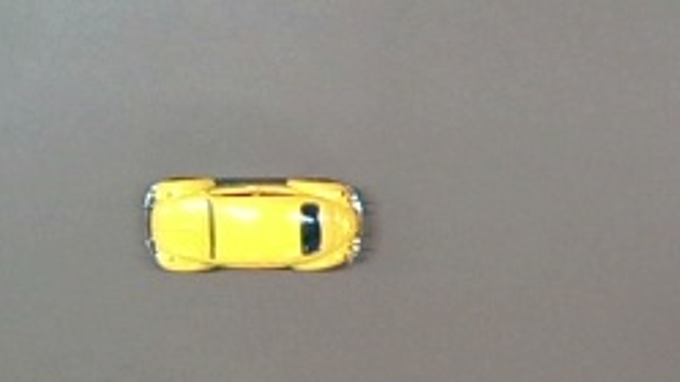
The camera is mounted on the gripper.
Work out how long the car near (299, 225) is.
0.109m
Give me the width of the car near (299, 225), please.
0.046m
